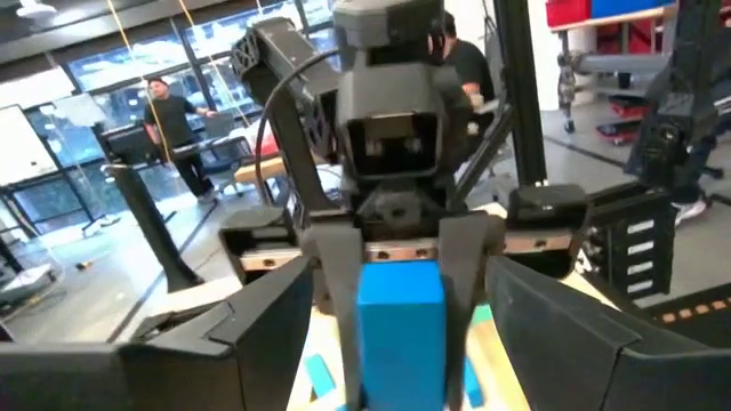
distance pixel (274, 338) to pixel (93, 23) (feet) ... 16.9
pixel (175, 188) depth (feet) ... 14.1
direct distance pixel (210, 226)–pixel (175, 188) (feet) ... 2.8
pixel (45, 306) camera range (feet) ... 10.0
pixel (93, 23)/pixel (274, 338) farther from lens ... pixel (93, 23)
